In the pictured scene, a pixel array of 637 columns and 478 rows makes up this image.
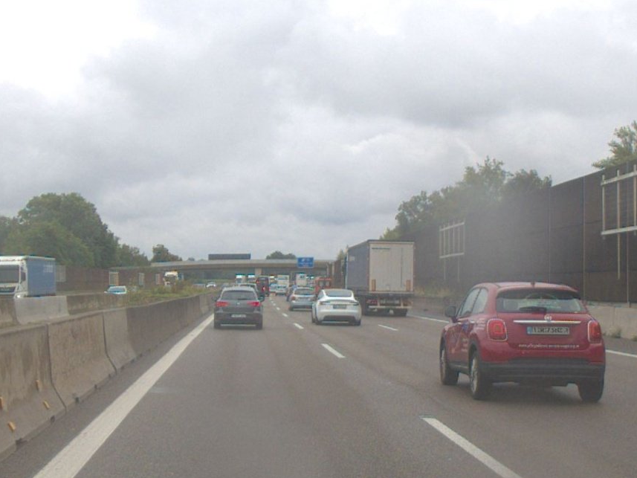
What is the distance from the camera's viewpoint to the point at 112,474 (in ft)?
30.5

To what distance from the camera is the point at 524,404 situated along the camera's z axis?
15.3m

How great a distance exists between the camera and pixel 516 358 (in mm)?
15062

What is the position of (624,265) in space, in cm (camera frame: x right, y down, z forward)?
(1200, 102, 4763)

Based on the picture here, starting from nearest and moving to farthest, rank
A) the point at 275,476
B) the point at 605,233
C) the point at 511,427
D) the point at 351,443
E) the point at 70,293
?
the point at 275,476
the point at 351,443
the point at 511,427
the point at 605,233
the point at 70,293

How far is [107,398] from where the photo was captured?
15.0m

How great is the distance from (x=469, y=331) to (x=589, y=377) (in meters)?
2.53

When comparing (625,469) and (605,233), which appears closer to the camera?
(625,469)

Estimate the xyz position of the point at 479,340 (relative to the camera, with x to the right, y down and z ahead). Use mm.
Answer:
(2228, 1344, 16654)

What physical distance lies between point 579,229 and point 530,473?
1776 inches

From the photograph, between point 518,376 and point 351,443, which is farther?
point 518,376

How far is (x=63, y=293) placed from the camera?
52130 mm

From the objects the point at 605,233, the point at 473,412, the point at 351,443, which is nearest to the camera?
the point at 351,443

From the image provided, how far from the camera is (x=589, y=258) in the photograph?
5236 centimetres

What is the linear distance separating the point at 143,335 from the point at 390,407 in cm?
1234

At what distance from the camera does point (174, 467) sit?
958 cm

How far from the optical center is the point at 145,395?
15.9 meters

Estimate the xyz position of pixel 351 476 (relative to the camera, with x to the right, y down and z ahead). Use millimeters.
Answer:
(257, 1769, 9349)

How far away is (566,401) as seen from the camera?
1599 centimetres

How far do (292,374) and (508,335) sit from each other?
5.55 meters

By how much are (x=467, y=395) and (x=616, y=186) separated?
33200 mm

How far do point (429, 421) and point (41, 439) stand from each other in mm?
4470

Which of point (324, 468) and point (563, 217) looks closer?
point (324, 468)
